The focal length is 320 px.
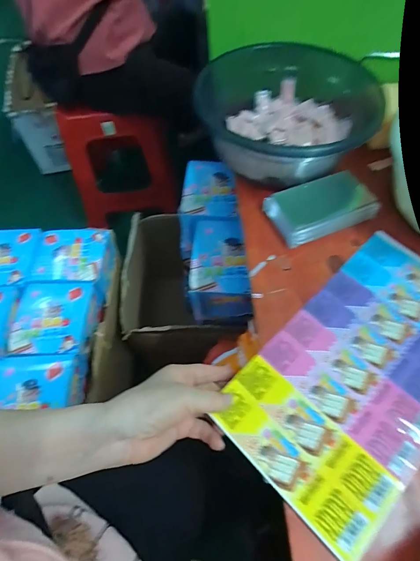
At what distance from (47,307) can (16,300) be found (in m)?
0.073

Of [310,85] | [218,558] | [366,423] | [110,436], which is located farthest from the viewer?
[218,558]

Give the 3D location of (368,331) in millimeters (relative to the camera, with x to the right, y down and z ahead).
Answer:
(185, 60, 371)

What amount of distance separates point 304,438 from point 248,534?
0.615m

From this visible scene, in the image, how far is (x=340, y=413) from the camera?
0.321m

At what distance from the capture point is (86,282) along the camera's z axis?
715 millimetres

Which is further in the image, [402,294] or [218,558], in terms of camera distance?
[218,558]

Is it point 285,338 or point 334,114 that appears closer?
point 285,338

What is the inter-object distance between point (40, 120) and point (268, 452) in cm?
136.9

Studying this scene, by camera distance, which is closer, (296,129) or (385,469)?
(385,469)

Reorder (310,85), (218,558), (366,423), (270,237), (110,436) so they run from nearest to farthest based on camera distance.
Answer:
(110,436) < (366,423) < (270,237) < (310,85) < (218,558)

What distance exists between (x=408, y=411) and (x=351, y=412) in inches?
2.28

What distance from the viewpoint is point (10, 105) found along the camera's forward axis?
1.160m

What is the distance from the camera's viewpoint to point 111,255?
806 mm

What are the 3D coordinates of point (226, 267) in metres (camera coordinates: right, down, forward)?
(0.031, -0.024, 0.588)

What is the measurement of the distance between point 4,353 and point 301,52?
30.31 inches

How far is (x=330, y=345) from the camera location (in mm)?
359

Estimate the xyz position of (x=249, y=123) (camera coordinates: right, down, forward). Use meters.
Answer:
(0.066, -0.263, 0.534)

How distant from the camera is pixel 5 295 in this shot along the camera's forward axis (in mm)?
701

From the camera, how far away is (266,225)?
46.0 centimetres

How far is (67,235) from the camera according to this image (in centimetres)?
76.7

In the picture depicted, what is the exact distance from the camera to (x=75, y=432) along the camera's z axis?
0.894 feet

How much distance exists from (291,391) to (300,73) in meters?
0.505
